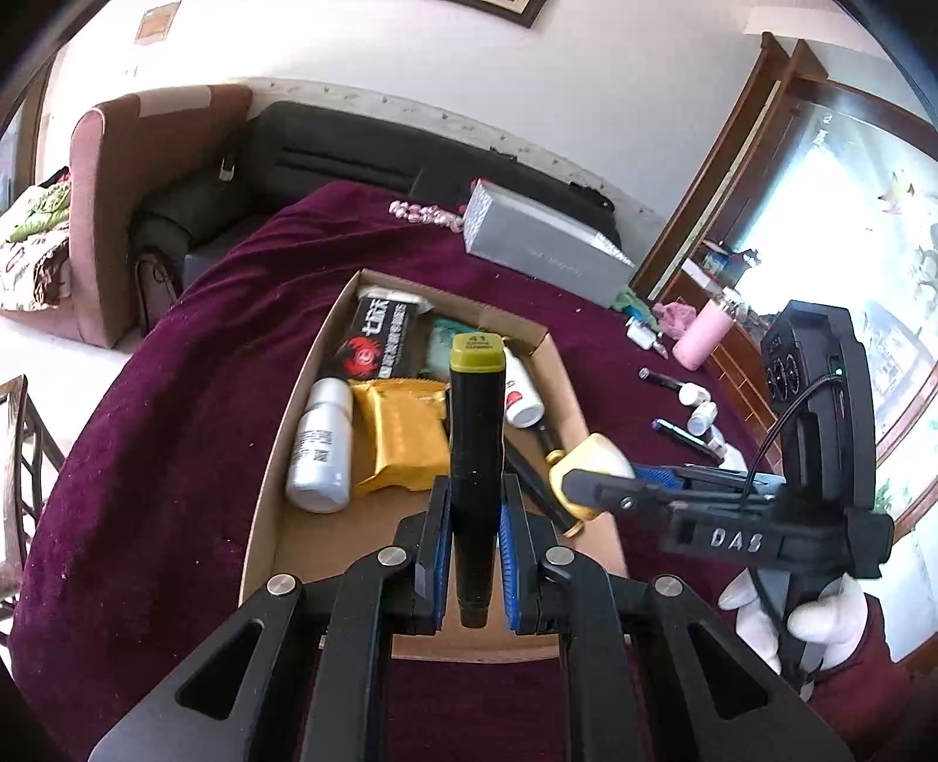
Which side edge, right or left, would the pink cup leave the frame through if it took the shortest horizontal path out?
right
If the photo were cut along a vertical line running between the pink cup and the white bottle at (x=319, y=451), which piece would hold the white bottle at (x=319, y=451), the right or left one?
left
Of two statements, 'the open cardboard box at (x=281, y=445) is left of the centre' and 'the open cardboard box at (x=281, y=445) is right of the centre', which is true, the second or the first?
the first
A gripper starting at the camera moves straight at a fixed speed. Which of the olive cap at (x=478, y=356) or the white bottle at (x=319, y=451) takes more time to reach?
the white bottle
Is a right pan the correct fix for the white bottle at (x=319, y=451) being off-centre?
no
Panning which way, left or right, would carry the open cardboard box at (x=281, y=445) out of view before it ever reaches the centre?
right
